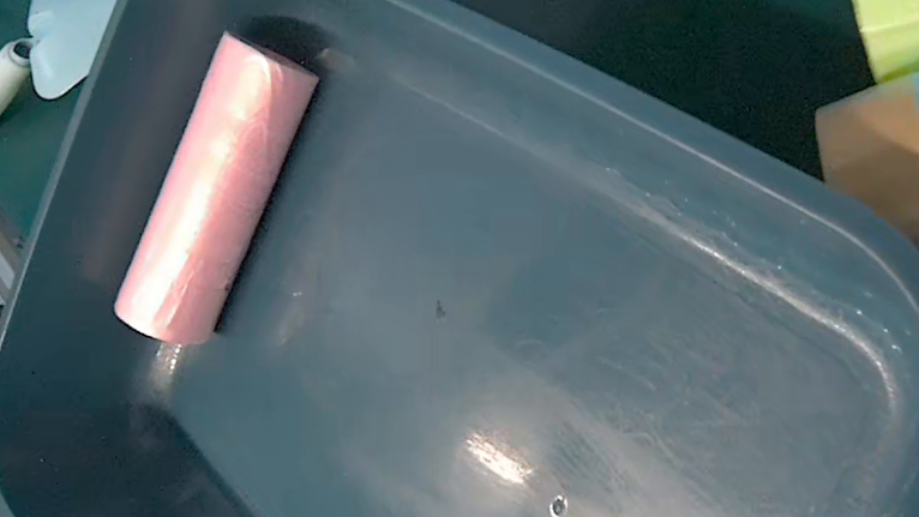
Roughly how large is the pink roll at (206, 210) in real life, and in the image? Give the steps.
Real size ≈ 12.7 cm
Endpoints: (154, 337), (271, 54)
Apparent size = √((271 - 154)² + (337 - 54)²) = 306 px
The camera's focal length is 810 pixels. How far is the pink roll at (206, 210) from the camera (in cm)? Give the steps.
Distance = focal length × real size / apparent size = 810 × 12.7 / 306 = 33.6 cm
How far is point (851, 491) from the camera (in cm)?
23.5
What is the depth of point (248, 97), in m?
0.337
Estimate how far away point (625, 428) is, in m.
0.274
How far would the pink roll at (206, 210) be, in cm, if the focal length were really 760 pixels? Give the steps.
Distance = focal length × real size / apparent size = 760 × 12.7 / 306 = 31.5 cm
